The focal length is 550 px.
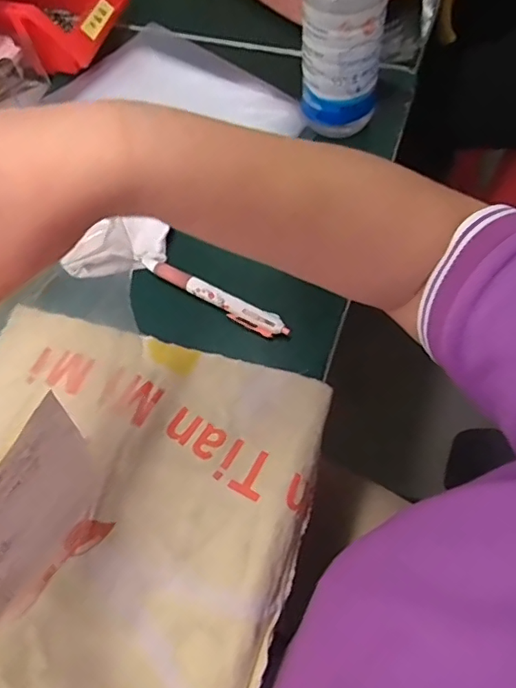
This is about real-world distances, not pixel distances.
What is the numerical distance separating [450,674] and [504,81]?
1.274m

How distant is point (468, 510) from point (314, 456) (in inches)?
5.52

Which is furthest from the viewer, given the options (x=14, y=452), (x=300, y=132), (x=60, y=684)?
(x=300, y=132)

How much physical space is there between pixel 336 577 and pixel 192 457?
0.415ft

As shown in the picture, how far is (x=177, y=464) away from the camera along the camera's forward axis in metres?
0.392

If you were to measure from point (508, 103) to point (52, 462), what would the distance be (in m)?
1.271

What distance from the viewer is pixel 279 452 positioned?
1.294 ft

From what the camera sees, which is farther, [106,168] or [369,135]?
[369,135]

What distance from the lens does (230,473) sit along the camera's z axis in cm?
38.7

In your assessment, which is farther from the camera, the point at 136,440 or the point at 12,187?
the point at 136,440

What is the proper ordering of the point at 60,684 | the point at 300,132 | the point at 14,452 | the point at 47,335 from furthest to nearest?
the point at 300,132
the point at 47,335
the point at 60,684
the point at 14,452

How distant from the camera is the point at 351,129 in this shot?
1.711ft

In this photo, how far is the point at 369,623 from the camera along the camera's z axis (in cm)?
29.5

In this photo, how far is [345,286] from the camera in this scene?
314 millimetres

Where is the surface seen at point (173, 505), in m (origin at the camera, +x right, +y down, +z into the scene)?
(-0.058, 0.111, 0.377)

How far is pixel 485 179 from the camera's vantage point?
106.0 centimetres

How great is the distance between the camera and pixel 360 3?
448 millimetres

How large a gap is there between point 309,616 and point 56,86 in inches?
22.77

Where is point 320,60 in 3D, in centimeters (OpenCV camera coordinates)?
(5.3, -23.8, 46.2)

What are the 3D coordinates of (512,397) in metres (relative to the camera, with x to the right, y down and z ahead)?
(0.120, 0.025, 0.259)

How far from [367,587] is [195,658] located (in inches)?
4.53

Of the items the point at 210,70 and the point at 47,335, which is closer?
the point at 47,335

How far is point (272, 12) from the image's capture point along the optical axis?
626mm
